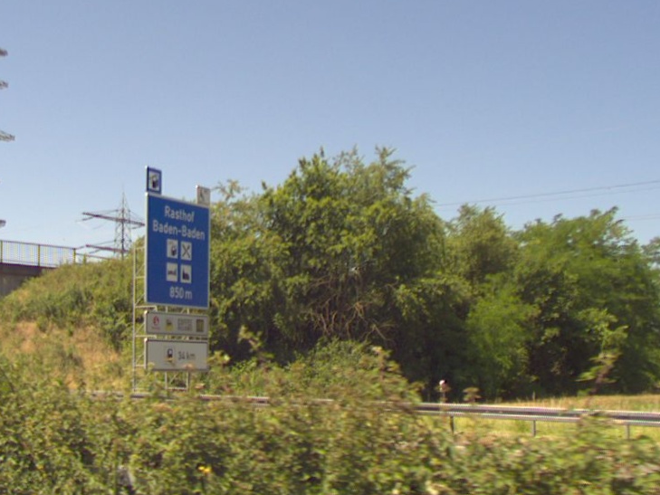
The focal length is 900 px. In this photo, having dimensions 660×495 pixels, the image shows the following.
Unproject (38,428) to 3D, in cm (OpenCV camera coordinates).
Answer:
(-176, 107, 526)

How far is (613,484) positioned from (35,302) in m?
44.2

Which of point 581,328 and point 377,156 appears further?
point 581,328

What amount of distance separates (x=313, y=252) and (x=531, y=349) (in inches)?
849

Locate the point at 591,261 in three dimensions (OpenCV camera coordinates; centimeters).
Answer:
(1777, 121, 6912)

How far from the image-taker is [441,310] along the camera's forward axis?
49.5 meters

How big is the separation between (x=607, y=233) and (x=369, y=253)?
33.5 m

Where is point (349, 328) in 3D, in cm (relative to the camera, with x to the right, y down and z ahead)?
(89, 399, 4690)

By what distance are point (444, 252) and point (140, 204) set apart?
26971mm

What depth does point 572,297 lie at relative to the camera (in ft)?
207

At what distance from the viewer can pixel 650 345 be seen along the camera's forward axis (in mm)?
79481

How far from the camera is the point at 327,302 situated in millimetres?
48404

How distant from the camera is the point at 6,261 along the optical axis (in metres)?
47.3

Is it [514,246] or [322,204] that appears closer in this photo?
[322,204]

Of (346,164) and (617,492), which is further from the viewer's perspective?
(346,164)

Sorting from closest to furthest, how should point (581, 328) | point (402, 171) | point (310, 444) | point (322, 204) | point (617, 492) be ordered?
point (617, 492) < point (310, 444) < point (322, 204) < point (402, 171) < point (581, 328)

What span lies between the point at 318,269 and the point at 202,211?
45.7 ft

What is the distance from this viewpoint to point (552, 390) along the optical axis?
62.3 m

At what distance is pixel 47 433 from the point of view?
563cm

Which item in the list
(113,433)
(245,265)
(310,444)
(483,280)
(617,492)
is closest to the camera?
(617,492)

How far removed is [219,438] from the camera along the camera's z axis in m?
4.69

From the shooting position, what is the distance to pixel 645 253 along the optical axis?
72668 millimetres

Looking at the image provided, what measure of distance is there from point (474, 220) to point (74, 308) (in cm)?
2522
